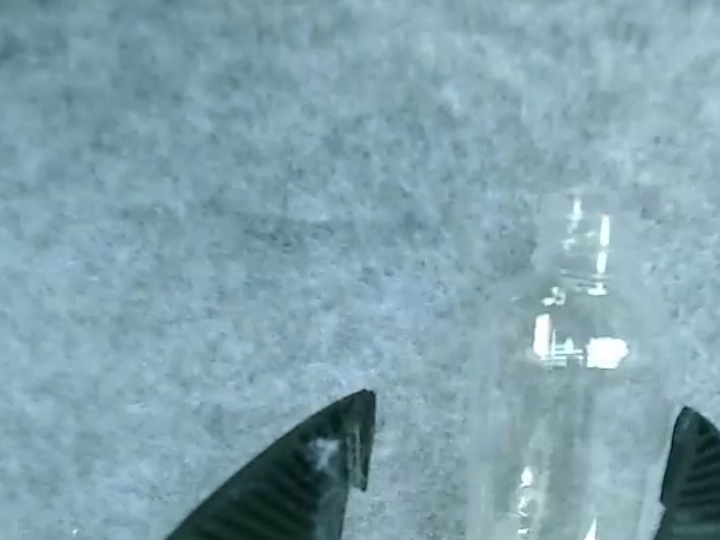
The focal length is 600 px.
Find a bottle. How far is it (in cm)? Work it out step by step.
Position in the image: (572, 414)
Edges: (471, 404), (675, 408)
Size in pixels = sqrt((675 - 471)**2 + (408 - 404)**2) = 204 px
Physical size ~ 5.1 cm
Depth = focal length * physical size / size in pixels = 600 * 5.1 / 204 = 15.0 cm
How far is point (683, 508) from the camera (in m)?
0.089
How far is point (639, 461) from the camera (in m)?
0.160
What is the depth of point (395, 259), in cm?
13.8
